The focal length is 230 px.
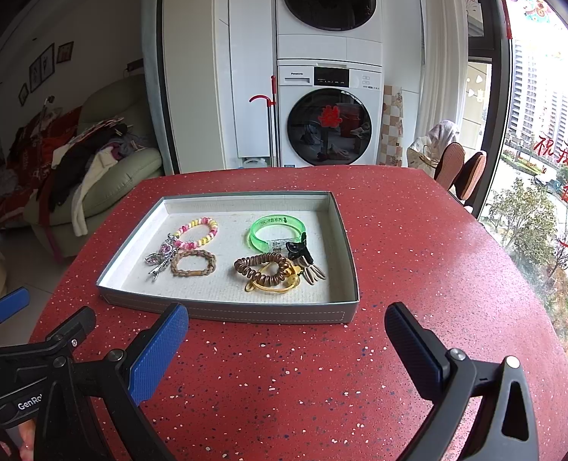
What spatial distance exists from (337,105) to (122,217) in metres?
1.197

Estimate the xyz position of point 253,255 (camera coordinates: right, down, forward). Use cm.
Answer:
(-3.8, 3.1, 29.2)

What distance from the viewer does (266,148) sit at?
137.6 centimetres

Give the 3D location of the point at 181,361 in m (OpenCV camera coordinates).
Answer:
(-0.097, 0.122, 0.179)

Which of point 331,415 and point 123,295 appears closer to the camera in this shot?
point 331,415

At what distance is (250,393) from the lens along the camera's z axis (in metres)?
0.159

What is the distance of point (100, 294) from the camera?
0.240 meters

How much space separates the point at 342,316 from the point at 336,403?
8.2 centimetres

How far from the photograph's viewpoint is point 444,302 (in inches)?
8.61

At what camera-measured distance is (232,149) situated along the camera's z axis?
4.163 feet

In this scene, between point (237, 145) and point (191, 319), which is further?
point (237, 145)

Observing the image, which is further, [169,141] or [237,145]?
[237,145]

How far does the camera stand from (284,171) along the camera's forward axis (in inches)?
20.68

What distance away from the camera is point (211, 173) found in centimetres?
54.4

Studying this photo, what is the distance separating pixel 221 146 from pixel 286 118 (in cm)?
41.8

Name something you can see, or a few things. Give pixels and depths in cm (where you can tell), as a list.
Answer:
- silver charm clip [161,256]: 28.1 cm
- yellow ring [280,290]
- brown braided bracelet [193,265]
- grey tray [232,313]: 20.6 cm
- green bangle [276,232]
- pink-yellow bead bracelet [199,232]

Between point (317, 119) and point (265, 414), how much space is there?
1.342m

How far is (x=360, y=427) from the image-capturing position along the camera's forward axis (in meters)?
0.128
